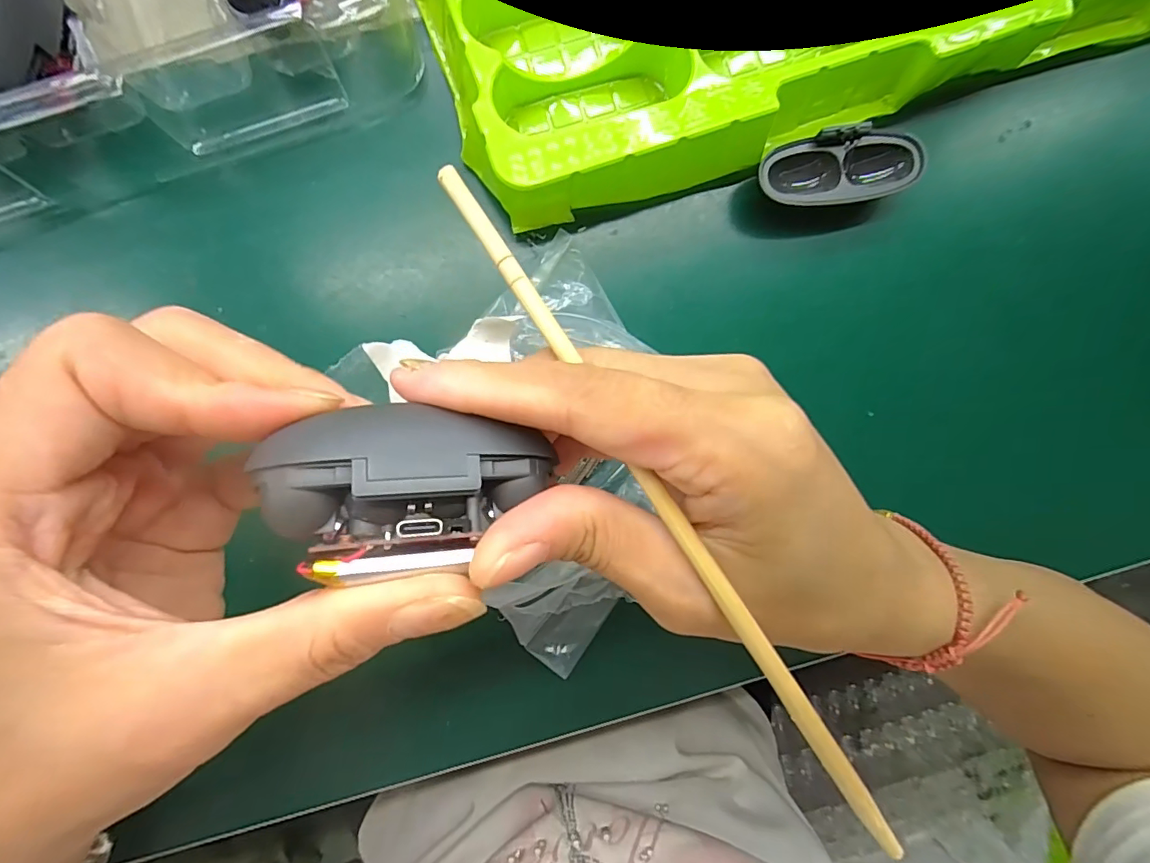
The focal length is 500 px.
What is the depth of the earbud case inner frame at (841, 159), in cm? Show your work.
Endpoints: (758, 175), (925, 156)
Real size ≈ 6.7 cm
Size in the image = √((925 − 758)² + (175 − 156)²) = 168 px
Distance = focal length × real size ÷ size in the image = 500 × 6.7 ÷ 168 = 19.9 cm
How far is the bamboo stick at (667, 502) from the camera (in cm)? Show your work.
Endpoints: (440, 166), (898, 860)
Real size ≈ 19.6 cm
Size in the image = √((898 − 440)² + (860 − 166)²) = 832 px
Distance = focal length × real size ÷ size in the image = 500 × 19.6 ÷ 832 = 11.8 cm
